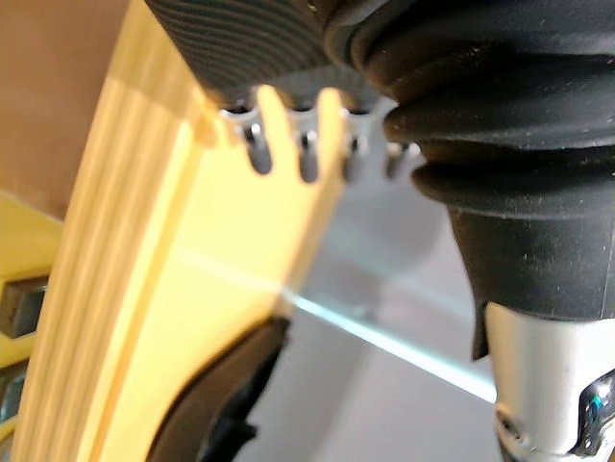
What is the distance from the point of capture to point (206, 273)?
19.4 centimetres

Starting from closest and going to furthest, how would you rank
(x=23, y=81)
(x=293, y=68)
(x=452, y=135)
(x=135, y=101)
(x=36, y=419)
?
(x=452, y=135)
(x=293, y=68)
(x=135, y=101)
(x=36, y=419)
(x=23, y=81)

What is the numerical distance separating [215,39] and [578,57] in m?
0.081

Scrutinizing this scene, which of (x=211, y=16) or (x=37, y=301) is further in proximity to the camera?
(x=37, y=301)

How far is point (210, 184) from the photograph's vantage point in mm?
157

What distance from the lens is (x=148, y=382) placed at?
20.0cm

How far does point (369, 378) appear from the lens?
677 mm

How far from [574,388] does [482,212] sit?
59 mm

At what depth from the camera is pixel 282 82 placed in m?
0.090

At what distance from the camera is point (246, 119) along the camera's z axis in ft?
0.356

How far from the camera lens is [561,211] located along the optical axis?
2.07 inches

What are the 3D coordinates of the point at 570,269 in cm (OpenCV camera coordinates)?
(5.2, 0.6, 6.1)

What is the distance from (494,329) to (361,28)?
8.3 cm

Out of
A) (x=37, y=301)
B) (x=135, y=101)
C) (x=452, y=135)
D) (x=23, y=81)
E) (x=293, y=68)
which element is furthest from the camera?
(x=37, y=301)

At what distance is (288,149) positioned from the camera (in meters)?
0.228

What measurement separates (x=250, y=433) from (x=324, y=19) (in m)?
0.430

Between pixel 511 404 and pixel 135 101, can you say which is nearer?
pixel 511 404

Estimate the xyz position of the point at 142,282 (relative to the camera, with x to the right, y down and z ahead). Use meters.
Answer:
(-0.100, 0.024, 0.166)

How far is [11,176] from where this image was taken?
0.389 metres

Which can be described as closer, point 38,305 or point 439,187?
point 439,187

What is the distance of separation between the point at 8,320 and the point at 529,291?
871 millimetres

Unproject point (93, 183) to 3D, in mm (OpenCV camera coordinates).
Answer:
(-117, -30, 152)

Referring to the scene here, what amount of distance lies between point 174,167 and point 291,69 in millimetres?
91
